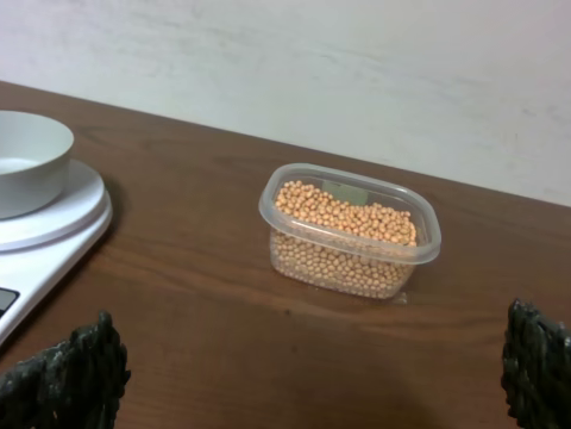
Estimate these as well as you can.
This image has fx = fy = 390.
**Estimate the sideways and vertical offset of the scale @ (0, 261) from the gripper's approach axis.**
Go 228 mm left and 81 mm down.

